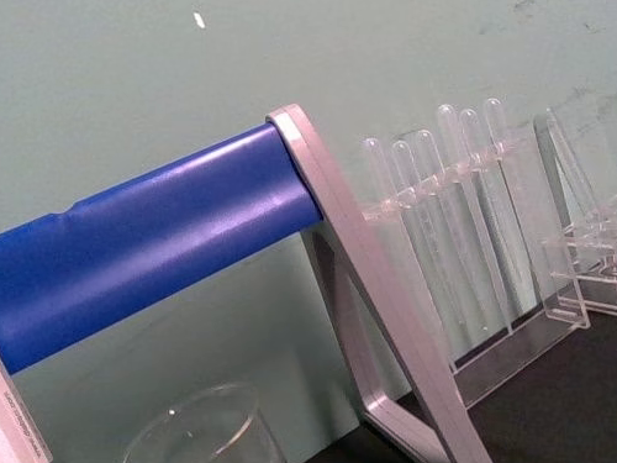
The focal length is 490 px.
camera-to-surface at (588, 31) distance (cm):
63.2
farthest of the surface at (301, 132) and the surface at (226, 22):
surface at (226, 22)
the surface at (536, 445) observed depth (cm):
39.2
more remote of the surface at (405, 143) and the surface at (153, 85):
surface at (405, 143)
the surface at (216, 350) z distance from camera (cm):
47.9
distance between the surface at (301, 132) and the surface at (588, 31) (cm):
52.7
